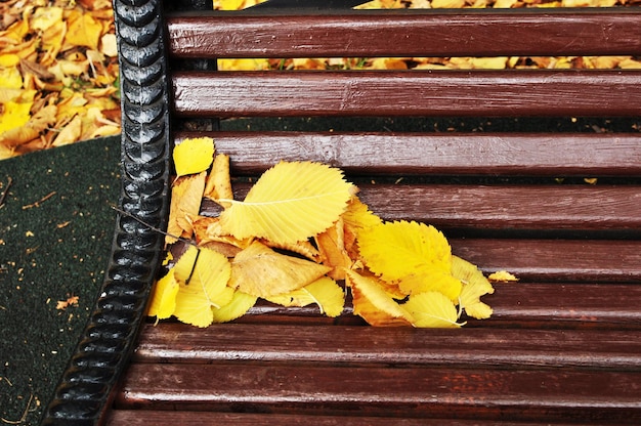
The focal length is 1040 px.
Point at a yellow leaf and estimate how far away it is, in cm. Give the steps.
Location: (289, 203)
Edges: (222, 225), (350, 183)
Size in the image = √((350 − 222)² + (225 − 183)²) = 135 px
Real size ≈ 12.1 cm
Depth = focal length × real size ÷ size in the image = 1040 × 12.1 ÷ 135 = 93.2 cm
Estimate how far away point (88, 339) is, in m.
0.878
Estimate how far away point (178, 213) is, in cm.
97.1
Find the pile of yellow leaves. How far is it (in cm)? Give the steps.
Location: (302, 249)
Edges: (170, 224), (493, 289)
Size in the image = √((493 − 170)² + (289 − 224)²) = 329 px
Real size ≈ 29.3 cm
Depth = focal length × real size ÷ size in the image = 1040 × 29.3 ÷ 329 = 92.6 cm
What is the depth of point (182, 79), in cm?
96.1
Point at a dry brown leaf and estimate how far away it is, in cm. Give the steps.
Location: (271, 271)
Edges: (231, 270), (328, 271)
Size in the image = √((328 − 231)² + (271 − 270)²) = 97 px
Real size ≈ 8.4 cm
Depth = focal length × real size ÷ size in the image = 1040 × 8.4 ÷ 97 = 90.1 cm
